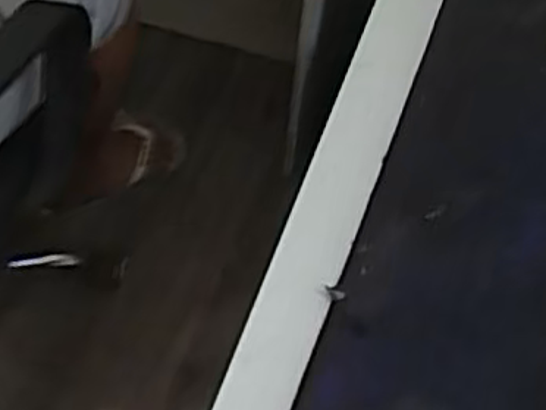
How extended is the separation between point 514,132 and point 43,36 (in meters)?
0.728

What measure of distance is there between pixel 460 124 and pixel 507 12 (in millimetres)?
72

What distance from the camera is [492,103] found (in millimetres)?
332

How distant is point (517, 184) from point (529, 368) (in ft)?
0.217

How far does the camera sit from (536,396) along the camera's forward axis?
0.264 meters

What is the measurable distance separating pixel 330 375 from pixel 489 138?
102mm

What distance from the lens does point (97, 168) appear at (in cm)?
166.2

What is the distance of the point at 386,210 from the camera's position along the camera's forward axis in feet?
0.993

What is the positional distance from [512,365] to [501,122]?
0.093m

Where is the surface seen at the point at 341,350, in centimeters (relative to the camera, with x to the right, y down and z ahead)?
(1.9, 4.1, 27.3)

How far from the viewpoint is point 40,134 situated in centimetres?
116.9

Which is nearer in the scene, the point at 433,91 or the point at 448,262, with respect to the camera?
the point at 448,262

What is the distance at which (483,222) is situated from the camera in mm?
300

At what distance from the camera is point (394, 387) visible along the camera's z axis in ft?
0.878

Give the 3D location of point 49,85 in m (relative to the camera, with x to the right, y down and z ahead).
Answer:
(-0.257, -0.136, 1.114)

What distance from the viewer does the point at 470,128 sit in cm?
32.3

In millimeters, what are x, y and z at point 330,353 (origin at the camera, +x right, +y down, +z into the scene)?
(16, 42, 273)

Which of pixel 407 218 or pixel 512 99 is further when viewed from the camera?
pixel 512 99

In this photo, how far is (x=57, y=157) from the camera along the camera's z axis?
1.208 m

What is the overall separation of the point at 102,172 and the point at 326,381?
143.1 centimetres
